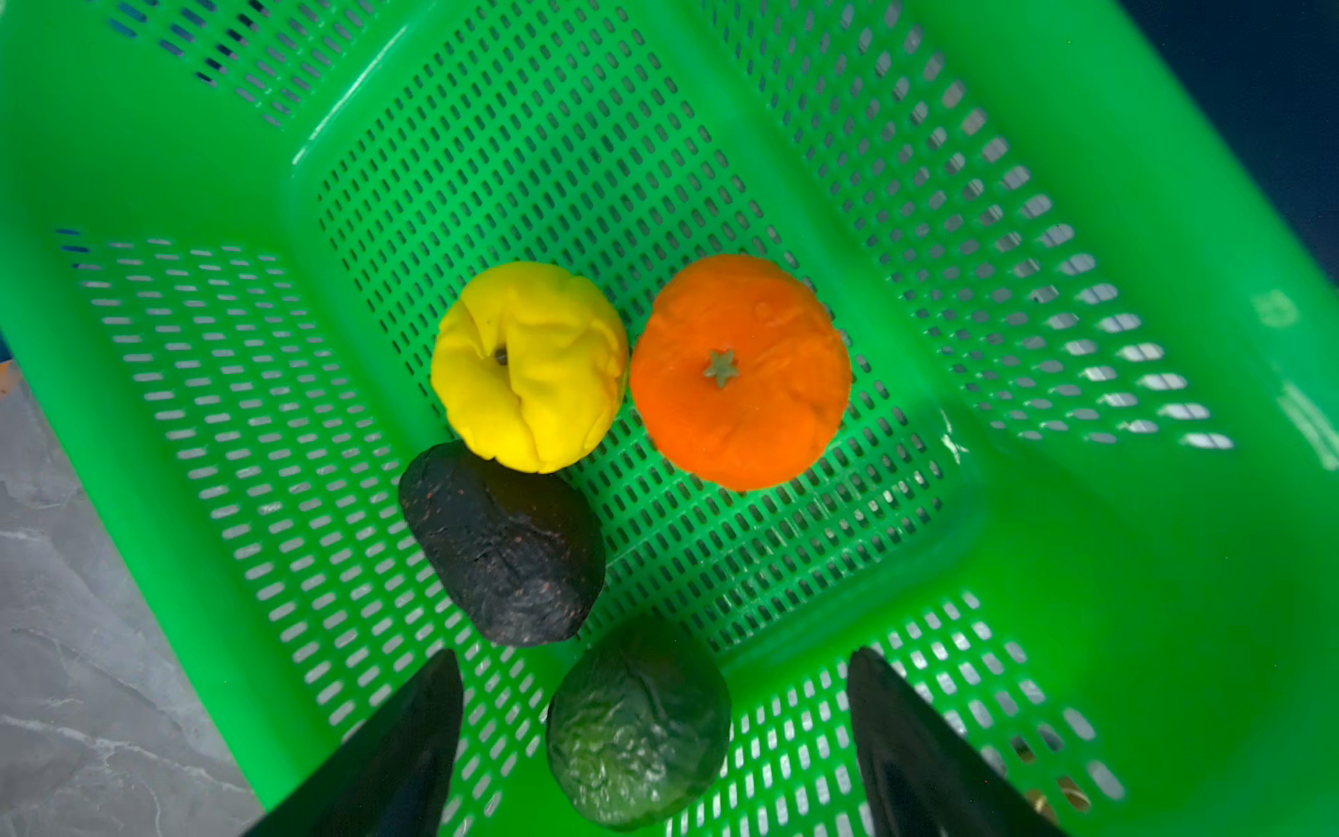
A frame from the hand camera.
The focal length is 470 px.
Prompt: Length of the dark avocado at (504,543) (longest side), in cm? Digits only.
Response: 8.1

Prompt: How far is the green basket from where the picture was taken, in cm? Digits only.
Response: 13.4

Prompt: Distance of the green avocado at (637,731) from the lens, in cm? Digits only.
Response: 15.2

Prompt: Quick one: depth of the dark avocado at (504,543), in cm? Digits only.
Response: 15.9

